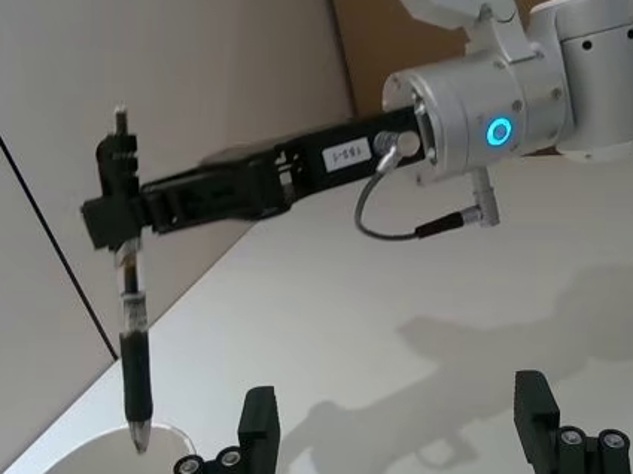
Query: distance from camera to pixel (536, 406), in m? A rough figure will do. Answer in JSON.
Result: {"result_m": 0.16}
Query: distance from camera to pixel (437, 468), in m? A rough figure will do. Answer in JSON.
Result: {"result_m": 0.37}
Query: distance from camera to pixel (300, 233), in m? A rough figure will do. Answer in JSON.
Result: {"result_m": 0.71}
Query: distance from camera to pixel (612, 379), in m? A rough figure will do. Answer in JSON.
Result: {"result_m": 0.40}
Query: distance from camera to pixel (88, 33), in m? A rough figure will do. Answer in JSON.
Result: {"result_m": 0.53}
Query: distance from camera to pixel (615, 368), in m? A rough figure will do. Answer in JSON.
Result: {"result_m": 0.41}
